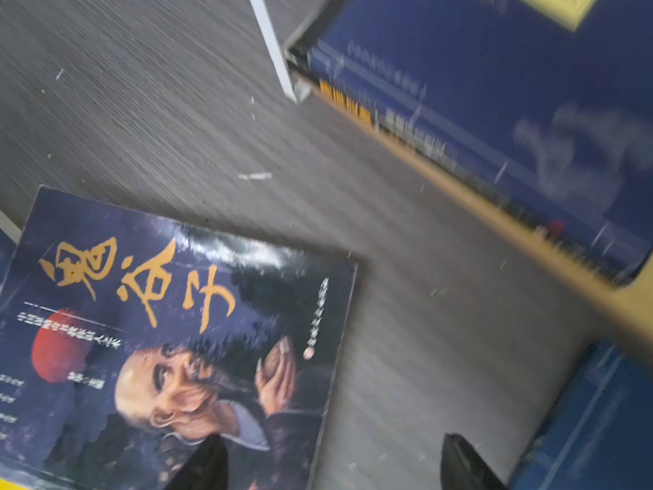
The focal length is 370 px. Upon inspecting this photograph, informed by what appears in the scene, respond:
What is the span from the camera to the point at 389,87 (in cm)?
18.8

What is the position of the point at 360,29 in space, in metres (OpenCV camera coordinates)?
(0.018, -0.108, 0.195)

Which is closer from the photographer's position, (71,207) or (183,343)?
(183,343)

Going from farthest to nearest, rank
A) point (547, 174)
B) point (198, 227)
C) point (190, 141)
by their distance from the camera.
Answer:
point (190, 141)
point (198, 227)
point (547, 174)

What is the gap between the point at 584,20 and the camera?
175 millimetres

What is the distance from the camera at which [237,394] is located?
0.207m

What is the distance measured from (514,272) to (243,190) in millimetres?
182

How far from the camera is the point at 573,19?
0.176 m

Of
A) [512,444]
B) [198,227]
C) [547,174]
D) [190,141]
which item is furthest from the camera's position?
[190,141]

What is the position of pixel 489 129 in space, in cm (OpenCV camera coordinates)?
(7.9, -5.3, 17.5)

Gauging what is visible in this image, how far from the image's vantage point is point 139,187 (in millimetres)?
265

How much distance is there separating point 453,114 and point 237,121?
156mm

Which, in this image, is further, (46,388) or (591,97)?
(46,388)

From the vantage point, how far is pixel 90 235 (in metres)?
0.241

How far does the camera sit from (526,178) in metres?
0.167

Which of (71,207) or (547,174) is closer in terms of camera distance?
(547,174)

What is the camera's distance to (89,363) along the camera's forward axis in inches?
8.64

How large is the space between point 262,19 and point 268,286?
5.48 inches

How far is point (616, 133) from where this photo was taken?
16.5cm

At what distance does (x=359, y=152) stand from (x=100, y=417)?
0.214 meters

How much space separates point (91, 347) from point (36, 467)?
0.199 feet

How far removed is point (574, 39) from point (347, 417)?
22.0 centimetres

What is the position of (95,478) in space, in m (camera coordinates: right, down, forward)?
(-0.121, 0.115, 0.196)
